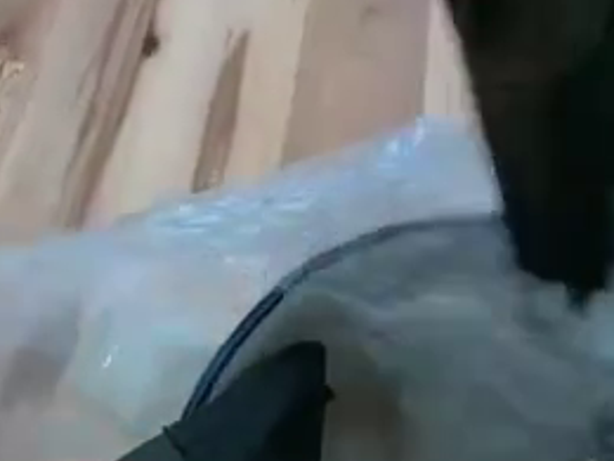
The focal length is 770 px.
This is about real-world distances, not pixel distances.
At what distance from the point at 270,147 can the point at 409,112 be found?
1.85 inches

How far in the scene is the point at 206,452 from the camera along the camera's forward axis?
2.89 inches

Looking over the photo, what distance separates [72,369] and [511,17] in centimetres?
16.0

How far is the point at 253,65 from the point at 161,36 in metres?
0.034

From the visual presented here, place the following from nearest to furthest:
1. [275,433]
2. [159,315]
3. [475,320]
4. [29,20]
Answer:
[275,433] → [475,320] → [159,315] → [29,20]

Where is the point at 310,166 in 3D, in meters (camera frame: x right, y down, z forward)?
(0.002, -0.020, 0.240)

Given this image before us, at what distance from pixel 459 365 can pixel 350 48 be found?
0.175 metres

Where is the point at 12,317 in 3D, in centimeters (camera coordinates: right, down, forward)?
(-7.9, 2.4, 21.7)

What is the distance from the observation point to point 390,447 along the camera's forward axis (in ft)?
0.349

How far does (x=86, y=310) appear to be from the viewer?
0.217m

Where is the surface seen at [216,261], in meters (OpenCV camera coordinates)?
(-0.026, 0.009, 0.226)

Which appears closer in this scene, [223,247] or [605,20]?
[605,20]

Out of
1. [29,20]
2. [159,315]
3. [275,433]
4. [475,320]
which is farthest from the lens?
[29,20]

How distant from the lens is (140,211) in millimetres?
232

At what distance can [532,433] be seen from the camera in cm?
10.1

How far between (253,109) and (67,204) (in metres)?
0.064

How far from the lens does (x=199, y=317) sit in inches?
8.57

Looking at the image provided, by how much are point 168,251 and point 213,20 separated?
0.091 metres

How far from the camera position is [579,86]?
91mm

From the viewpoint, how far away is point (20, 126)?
24.9 cm

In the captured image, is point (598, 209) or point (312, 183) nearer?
point (598, 209)

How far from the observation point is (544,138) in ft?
0.312
